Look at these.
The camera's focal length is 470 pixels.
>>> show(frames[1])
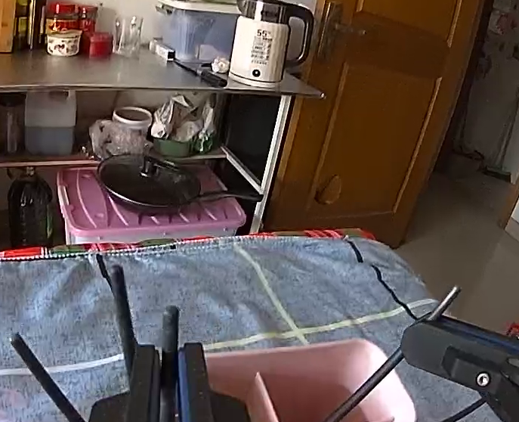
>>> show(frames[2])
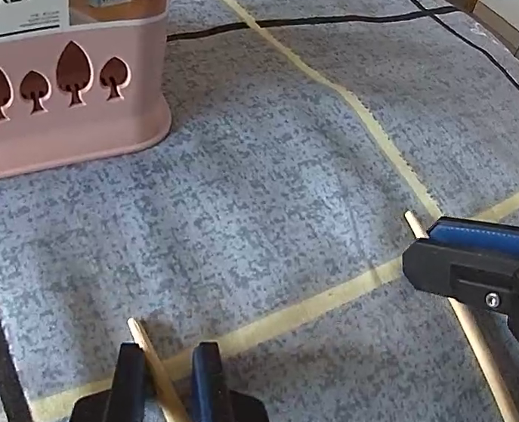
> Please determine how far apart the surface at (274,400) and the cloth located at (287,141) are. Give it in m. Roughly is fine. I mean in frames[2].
0.1 metres.
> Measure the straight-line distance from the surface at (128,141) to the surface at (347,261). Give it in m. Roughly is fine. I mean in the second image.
0.1 metres.
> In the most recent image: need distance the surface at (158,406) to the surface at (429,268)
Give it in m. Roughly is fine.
0.1 metres.
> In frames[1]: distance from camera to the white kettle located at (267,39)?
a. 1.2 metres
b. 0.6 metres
a
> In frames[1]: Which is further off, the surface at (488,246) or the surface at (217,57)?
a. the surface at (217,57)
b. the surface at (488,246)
b
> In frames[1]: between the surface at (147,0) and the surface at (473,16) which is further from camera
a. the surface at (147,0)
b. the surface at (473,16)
b
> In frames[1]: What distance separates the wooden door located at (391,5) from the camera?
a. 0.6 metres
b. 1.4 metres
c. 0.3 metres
b
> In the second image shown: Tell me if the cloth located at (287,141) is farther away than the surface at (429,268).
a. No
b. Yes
b
